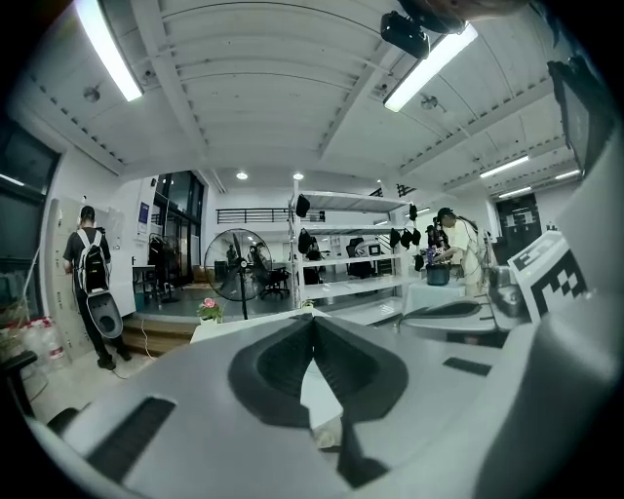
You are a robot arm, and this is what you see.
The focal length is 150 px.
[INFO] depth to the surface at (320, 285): 2.15 meters
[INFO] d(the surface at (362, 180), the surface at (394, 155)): 4.14 meters
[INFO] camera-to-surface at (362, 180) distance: 6.26 meters
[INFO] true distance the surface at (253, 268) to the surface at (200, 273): 4.73 meters
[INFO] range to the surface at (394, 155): 2.37 meters
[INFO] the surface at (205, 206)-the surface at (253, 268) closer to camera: the surface at (253, 268)
